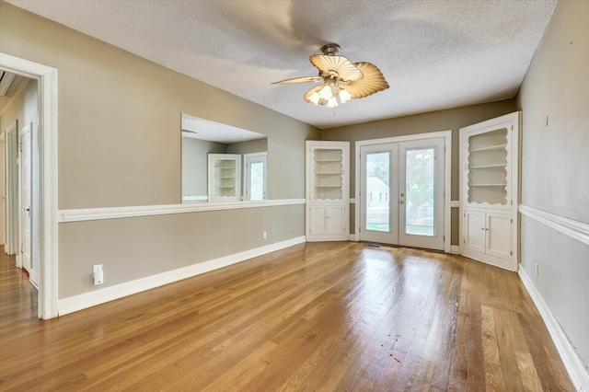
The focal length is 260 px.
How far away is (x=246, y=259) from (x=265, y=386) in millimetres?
2830

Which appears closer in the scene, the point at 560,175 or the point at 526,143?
the point at 560,175

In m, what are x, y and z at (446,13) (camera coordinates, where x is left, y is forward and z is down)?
(-1.29, 2.17, -1.54)

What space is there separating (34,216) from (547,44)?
563 cm

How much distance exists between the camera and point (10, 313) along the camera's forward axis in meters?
2.36

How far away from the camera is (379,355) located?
70.4 inches

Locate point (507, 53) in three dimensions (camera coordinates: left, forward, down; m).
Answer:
(-2.34, 2.82, -1.56)

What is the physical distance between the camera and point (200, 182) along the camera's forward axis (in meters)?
6.23

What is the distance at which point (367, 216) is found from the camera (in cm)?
569

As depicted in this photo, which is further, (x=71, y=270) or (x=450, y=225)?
(x=450, y=225)

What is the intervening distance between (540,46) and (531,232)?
1957 millimetres

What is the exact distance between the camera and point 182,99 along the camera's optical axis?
10.9ft

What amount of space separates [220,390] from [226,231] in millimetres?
2647

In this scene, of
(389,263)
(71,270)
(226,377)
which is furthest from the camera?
(389,263)

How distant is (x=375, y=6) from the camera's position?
2.08 meters

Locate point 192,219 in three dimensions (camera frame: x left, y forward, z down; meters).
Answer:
(1.38, 3.48, 0.32)

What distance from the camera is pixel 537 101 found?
2.74m

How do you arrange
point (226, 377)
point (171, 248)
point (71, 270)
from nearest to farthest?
point (226, 377) → point (71, 270) → point (171, 248)

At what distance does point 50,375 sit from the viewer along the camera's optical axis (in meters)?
1.57

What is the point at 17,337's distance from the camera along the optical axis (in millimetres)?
1987

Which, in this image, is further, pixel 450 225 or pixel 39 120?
pixel 450 225

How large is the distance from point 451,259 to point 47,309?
517 cm

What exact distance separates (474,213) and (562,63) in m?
2.89
